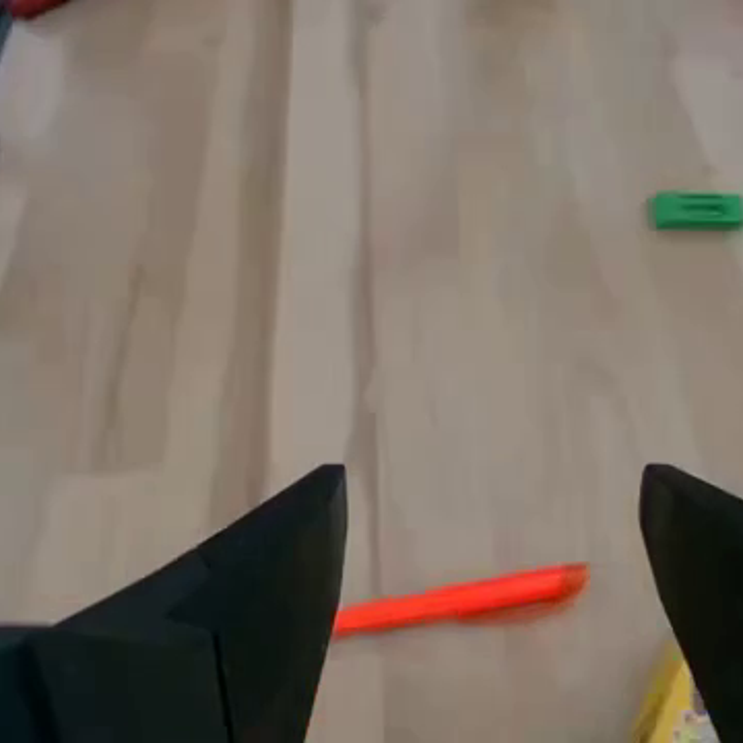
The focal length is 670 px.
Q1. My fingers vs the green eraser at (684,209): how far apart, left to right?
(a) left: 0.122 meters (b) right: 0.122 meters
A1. b

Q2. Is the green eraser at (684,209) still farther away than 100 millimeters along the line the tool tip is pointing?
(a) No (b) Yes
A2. b

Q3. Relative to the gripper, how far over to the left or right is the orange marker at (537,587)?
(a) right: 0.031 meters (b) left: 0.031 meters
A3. a

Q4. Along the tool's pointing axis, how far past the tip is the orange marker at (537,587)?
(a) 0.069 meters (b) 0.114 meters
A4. b

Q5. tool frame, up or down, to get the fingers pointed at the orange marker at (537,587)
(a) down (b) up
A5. a

